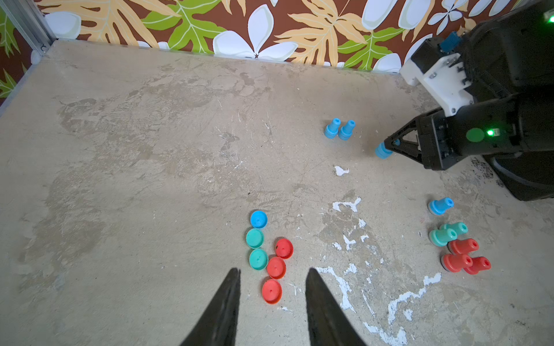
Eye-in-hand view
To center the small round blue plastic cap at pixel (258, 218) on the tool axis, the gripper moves 2.4 cm left and 10.8 cm down.
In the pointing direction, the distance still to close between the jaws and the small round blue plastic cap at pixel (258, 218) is 17.2 cm.
